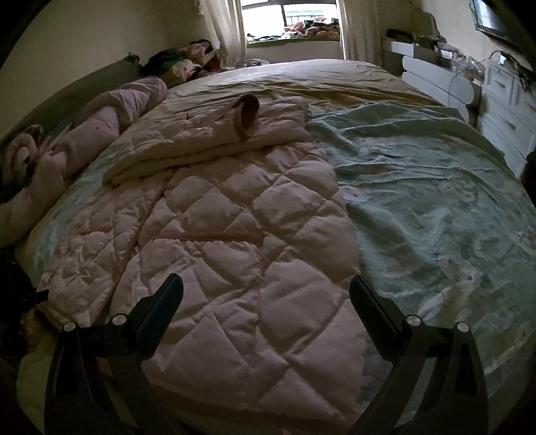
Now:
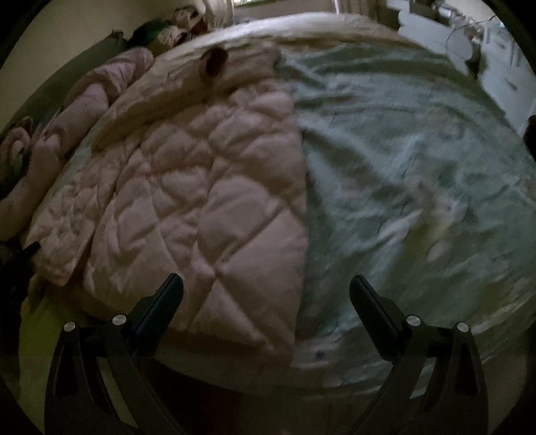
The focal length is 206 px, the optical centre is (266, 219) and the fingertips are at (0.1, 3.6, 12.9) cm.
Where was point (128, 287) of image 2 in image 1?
[175, 368]
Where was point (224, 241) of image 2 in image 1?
[296, 332]
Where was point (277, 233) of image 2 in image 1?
[346, 321]
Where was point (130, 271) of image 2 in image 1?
[175, 351]
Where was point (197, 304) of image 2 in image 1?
[265, 388]
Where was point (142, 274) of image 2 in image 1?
[197, 361]
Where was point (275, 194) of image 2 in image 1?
[338, 282]
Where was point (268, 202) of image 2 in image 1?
[333, 290]
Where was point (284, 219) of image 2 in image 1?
[350, 307]
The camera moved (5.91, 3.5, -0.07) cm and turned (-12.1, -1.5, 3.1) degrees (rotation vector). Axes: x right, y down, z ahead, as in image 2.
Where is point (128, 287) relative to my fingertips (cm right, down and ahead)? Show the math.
Match in image 1: (175, 368)
Lens distortion: too large to triangulate
Depth by eye ≈ 14.7 cm
Right of the camera ≈ -12.4 cm
Down from the camera ≈ 6.1 cm
Offset = (right, down, depth) - fingertips = (-12.4, 6.1, 14.7) - (0.1, 3.6, 12.9) = (-12.5, 2.5, 1.8) cm
Would closing now pinch that exact spot? no
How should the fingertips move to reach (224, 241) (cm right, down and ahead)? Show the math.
Match in image 1: (296, 332)
Lens distortion: large, but it has little effect on this depth
Corrected for the turn = (296, 332) rotated by (12.1, 1.5, -3.1) degrees = (303, 279)
Shift in x = 303 - 224 = 79 px
Pixels from centre = 303 - 266 = 37 px
Depth = (focal length × move right - pixels from centre × move ahead) / shift = (206 × 5.91 - 37 × (-0.07)) / 79 = (1217.46 - (-2.59)) / 79 = 1220.05 / 79 = 15.4 cm
Right of the camera = (x - centre x) × depth / focal length = (224 - 266) × 15.4 / 206 = -3.1 cm
Down from the camera = (y - centre y) × depth / focal length = (241 - 219) × 15.4 / 206 = 1.6 cm
Offset = (right, down, depth) - fingertips = (-3.1, 1.6, 15.4) - (0.1, 3.6, 12.9) = (-3.2, -2.0, 2.5) cm
Would closing now pinch that exact spot? no
